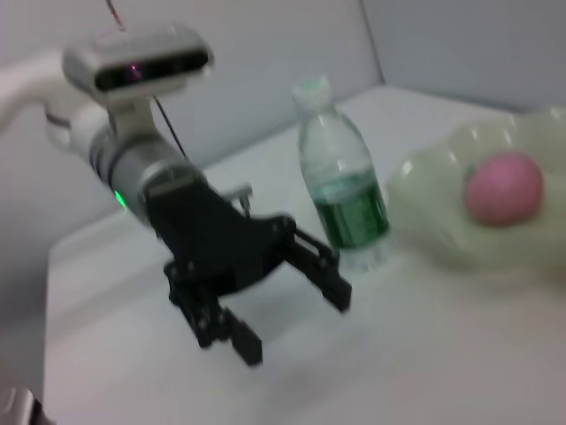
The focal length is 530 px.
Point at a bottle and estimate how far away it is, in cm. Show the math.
Position in the image: (337, 164)
Endpoints: (308, 82), (371, 268)
Size in the image = sqrt((371 - 308)**2 + (268 - 82)**2) = 196 px
Actual size ~ 17.2 cm
Depth = focal length * actual size / size in the image = 530 * 17.2 / 196 = 46.5 cm
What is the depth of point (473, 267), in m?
0.440
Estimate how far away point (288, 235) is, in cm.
34.2
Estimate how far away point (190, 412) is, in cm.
41.1
